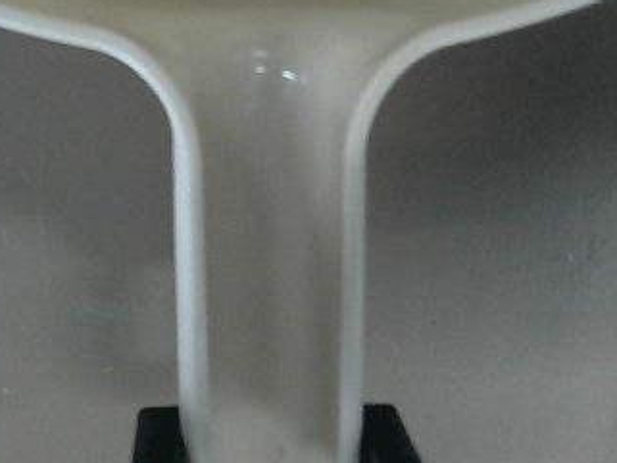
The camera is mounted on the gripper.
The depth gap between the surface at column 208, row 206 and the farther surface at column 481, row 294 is 0.09 metres.
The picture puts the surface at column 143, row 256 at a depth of 0.22 metres.
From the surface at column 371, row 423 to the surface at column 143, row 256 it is 0.09 metres.
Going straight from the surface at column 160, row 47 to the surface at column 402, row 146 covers 0.09 metres.
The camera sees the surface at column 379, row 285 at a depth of 0.23 metres.
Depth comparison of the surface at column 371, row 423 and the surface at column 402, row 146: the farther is the surface at column 402, row 146.
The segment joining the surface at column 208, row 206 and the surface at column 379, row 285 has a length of 0.09 metres.
